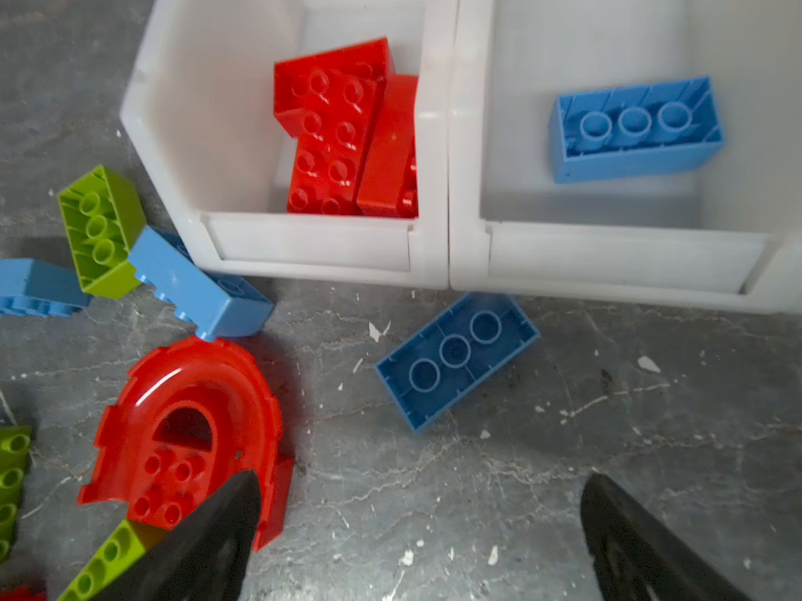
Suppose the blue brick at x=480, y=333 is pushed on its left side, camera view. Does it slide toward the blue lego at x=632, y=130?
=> Yes
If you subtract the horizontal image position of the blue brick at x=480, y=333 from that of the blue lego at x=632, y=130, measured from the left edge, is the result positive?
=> Yes
